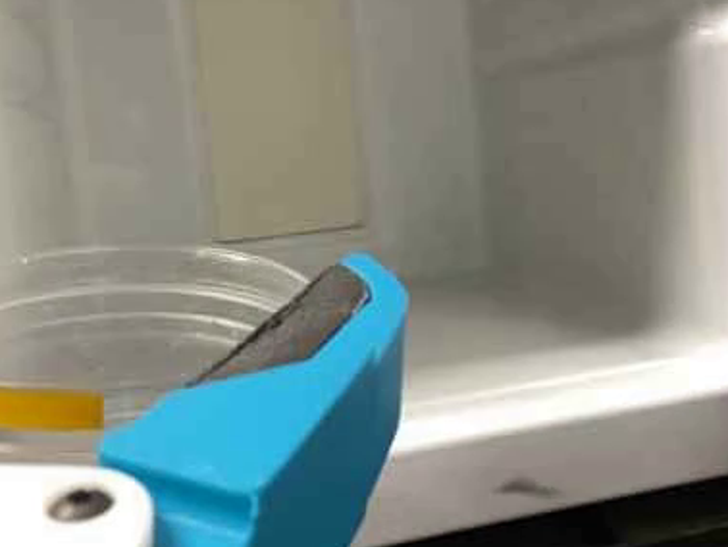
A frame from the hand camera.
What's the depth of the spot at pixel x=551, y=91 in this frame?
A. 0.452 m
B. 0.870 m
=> A
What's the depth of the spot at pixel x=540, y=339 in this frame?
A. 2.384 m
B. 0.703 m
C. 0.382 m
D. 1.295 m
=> C
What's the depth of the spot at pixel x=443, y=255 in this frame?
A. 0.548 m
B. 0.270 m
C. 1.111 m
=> A
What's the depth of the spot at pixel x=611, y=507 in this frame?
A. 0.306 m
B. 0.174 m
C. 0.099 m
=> A
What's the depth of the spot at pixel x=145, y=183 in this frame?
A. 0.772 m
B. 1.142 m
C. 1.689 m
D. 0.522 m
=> D
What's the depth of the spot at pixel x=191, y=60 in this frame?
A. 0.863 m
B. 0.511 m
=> B
